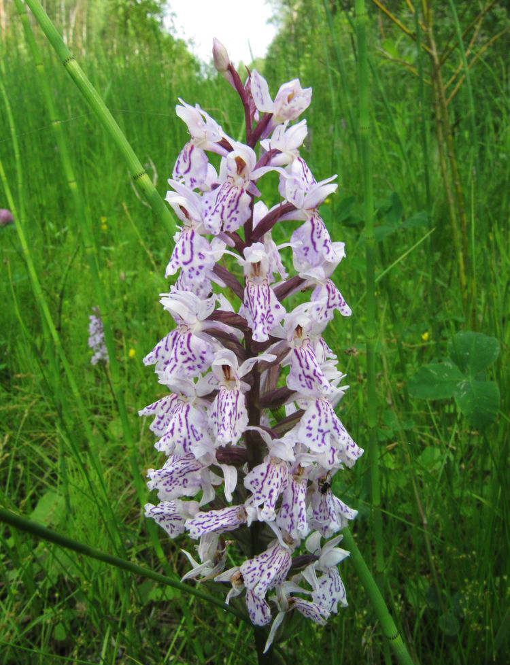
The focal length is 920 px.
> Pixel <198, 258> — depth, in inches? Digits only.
6.1
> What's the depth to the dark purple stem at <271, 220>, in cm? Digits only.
15.8
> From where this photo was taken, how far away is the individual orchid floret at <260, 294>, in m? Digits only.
0.155
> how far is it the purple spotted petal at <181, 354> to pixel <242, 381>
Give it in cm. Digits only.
1.2
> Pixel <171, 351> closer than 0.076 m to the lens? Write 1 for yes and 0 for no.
0
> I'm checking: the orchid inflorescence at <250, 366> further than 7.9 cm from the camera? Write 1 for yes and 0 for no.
1
